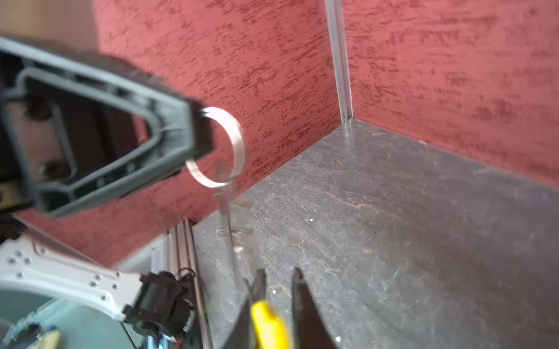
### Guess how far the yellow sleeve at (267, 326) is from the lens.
It's 64mm away.

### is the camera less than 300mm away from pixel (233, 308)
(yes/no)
no

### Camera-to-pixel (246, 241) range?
537mm or so.

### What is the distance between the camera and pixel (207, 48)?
Estimated at 516mm.

